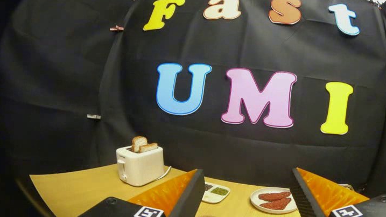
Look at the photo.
> I'd like the distance from the camera to the white plate located at (274,201). I need it in cm. Leave out the unit.
52.0
> From where this photo was taken, how far away is the small white dish located at (216,192) (cm)? Leave out the unit.
62.9
> distance from camera to the spot at pixel (188,96) (cm)? Leave out the unit.
91.4
